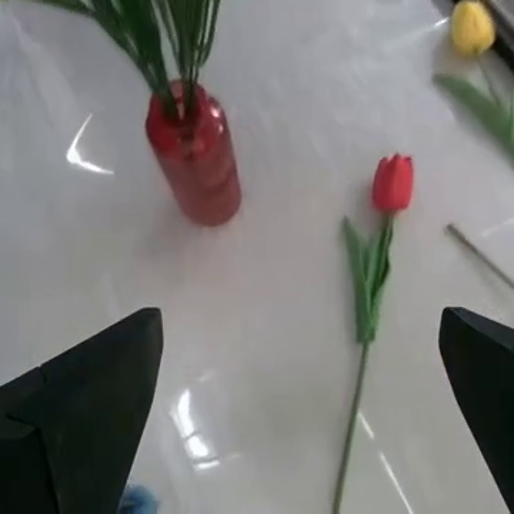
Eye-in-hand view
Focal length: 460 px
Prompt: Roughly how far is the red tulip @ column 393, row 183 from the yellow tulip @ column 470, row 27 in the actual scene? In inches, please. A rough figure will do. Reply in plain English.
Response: The red tulip @ column 393, row 183 and the yellow tulip @ column 470, row 27 are 7 in apart.

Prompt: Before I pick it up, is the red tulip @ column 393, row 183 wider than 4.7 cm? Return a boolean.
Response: False

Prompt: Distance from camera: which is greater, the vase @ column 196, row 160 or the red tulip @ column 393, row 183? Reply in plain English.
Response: Of the vase @ column 196, row 160 and the red tulip @ column 393, row 183, the more distant from the viewpoint is the red tulip.

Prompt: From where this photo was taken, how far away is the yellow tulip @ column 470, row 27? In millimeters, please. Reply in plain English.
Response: The estimated depth of the yellow tulip @ column 470, row 27 from the camera is 408 mm.

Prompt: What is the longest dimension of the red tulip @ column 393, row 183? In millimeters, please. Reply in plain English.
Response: From one end to the other, the red tulip @ column 393, row 183 is roughly 46 mm.

